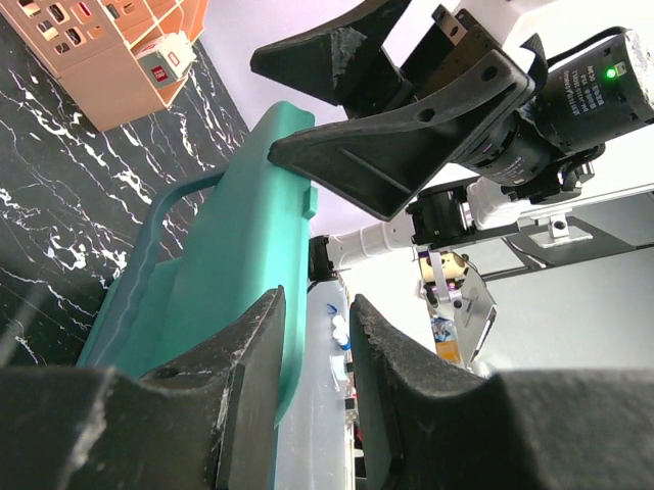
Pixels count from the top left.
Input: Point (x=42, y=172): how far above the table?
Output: 0.0 cm
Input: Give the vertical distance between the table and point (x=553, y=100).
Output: 40.6 cm
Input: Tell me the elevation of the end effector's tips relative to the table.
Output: 27.0 cm
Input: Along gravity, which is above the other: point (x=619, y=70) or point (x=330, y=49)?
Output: point (x=619, y=70)
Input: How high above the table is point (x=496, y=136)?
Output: 37.1 cm
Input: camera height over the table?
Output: 31.7 cm
